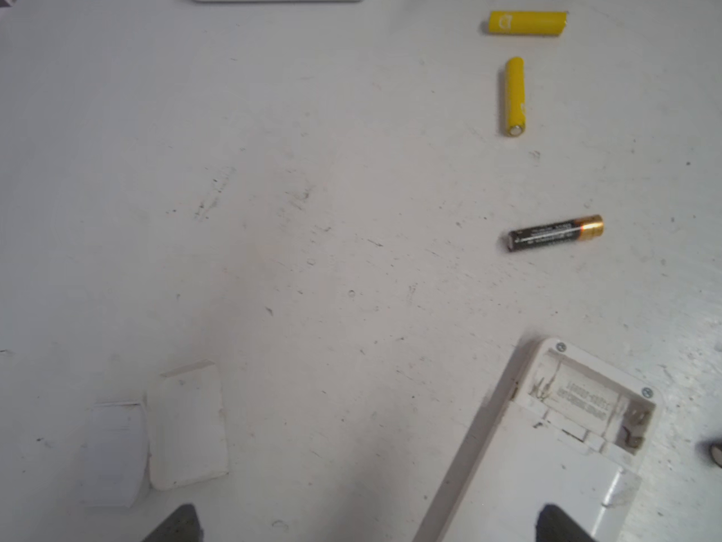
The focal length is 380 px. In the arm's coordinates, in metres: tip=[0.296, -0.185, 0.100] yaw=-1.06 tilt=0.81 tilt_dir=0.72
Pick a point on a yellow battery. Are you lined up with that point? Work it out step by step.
Yellow battery: at (507, 21)
Going straight down, the gripper lands at: (393, 489)
Gap right in the image ≈ 0.078 m
Gap up in the image ≈ 0.237 m
Image right, in the arm's axes = (cos(yaw), sin(yaw)) = (cos(-1.06), sin(-1.06)) = (0.489, -0.872)
Image up, in the arm's axes = (-sin(yaw), cos(yaw)) = (0.872, 0.489)
Move = gap right × image right + gap up × image up = 0.078 × (0.489, -0.872) + 0.237 × (0.872, 0.489) = (0.245, 0.048) m
New position = tip + move = (0.296, -0.185) + (0.245, 0.048) = (0.541, -0.137) m
Distance to move = √(0.245² + 0.048²) = 0.250 m
Lined up (within 0.02 m)? 0.250 ≥ 0.02, so no
